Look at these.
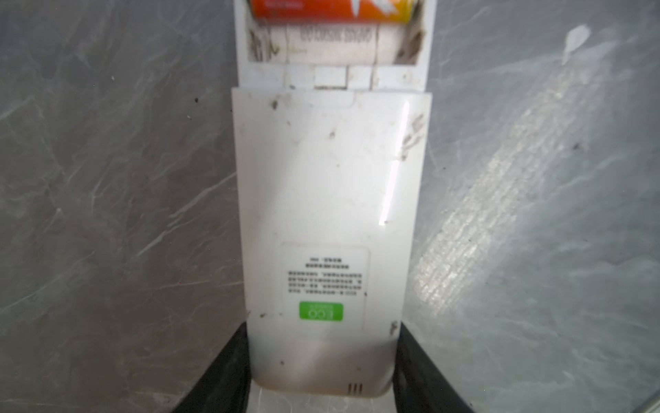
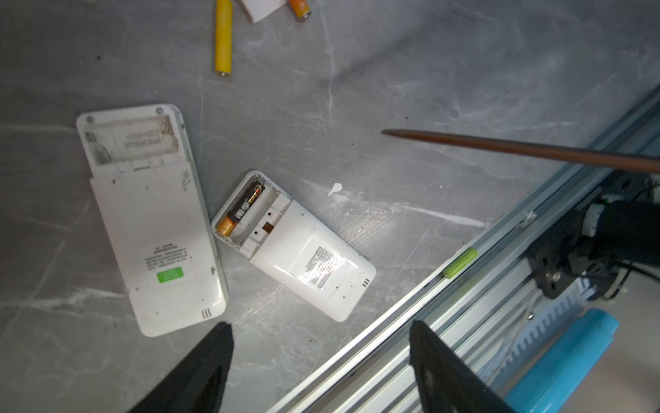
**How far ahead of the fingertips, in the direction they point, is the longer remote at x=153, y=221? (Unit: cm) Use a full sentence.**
To be level with the longer remote at x=153, y=221, the gripper must still advance 6.6 cm.

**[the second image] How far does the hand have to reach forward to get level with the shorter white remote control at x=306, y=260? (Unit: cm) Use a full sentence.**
The approach depth from the fingertips to the shorter white remote control at x=306, y=260 is about 7.6 cm.

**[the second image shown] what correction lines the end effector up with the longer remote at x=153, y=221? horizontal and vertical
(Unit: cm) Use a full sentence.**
The in-plane displacement between the gripper axis and the longer remote at x=153, y=221 amounts to 10.6 cm to the left and 1.2 cm up.

